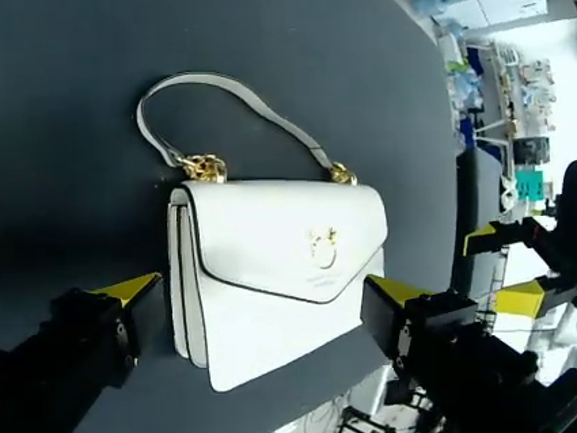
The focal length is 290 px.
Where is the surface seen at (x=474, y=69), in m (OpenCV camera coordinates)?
(3.007, -2.152, 3.389)

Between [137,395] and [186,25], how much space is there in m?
0.305

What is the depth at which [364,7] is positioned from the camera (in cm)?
36.2

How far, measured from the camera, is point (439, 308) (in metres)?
0.076

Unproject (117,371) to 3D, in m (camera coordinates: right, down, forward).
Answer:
(-0.048, 0.047, 0.064)

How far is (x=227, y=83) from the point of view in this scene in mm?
208

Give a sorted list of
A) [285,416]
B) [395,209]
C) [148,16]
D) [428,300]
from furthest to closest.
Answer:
[395,209], [285,416], [148,16], [428,300]

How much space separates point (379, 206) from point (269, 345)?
170 mm

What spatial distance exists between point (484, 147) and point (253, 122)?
187.46 inches

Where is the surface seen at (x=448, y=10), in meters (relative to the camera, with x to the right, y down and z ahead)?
(2.256, -2.631, 2.660)

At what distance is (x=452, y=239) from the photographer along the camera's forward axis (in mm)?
656

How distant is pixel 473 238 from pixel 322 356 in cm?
21.7

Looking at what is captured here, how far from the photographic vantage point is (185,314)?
0.178 metres

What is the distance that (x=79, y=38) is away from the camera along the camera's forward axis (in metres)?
0.129

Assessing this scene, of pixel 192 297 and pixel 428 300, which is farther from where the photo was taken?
pixel 192 297

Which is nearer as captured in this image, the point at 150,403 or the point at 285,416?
the point at 150,403

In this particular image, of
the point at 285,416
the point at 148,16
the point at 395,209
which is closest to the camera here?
the point at 148,16

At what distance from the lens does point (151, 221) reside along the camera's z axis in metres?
0.182

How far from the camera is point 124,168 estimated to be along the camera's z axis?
16.6 cm

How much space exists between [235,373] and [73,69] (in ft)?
0.751

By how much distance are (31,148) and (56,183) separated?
2.9 centimetres

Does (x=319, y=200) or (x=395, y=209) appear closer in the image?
(x=319, y=200)

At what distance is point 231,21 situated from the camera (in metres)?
0.211
